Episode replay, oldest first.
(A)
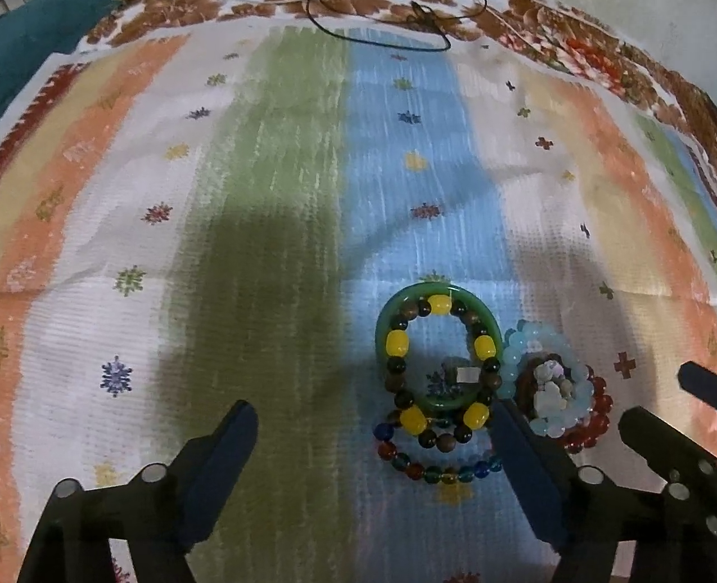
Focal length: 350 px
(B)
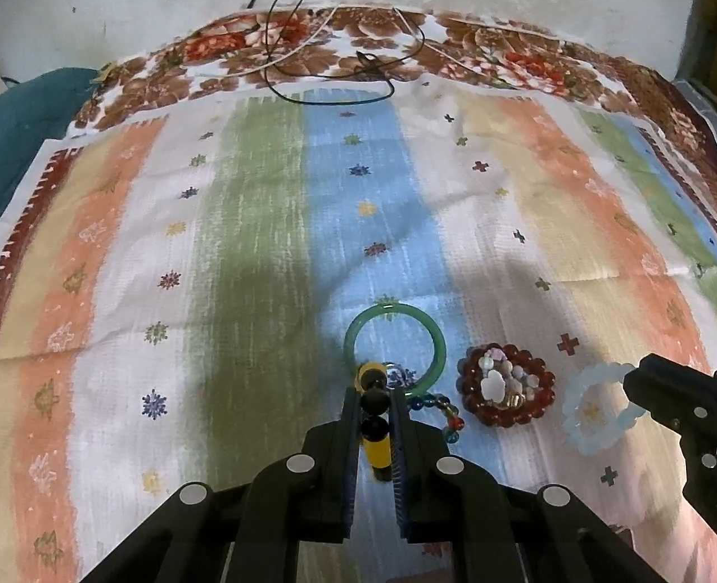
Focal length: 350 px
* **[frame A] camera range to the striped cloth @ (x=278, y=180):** 0.23 metres
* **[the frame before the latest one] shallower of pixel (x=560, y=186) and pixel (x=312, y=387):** pixel (x=312, y=387)
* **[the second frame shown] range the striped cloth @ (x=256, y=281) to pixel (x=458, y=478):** 0.24 metres
